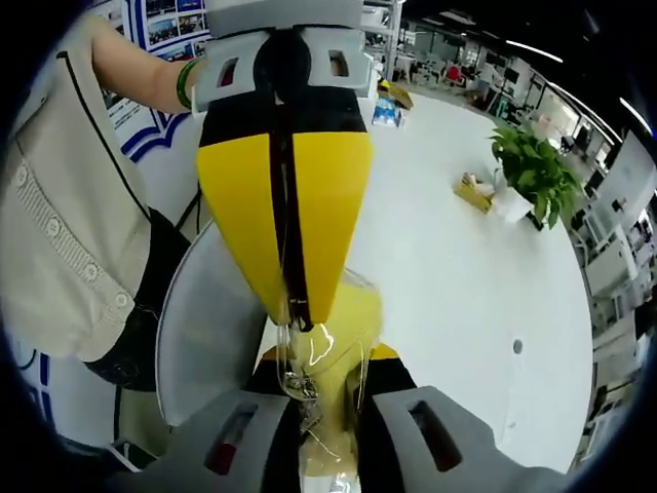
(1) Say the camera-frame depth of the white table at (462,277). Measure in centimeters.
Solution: 45.7
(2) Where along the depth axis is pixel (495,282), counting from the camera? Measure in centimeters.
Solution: 44.6
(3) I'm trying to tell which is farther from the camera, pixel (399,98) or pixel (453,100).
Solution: pixel (453,100)
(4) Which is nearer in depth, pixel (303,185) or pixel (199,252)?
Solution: pixel (303,185)
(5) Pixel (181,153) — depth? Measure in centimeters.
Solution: 124.1
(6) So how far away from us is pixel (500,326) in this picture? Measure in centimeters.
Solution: 38.0
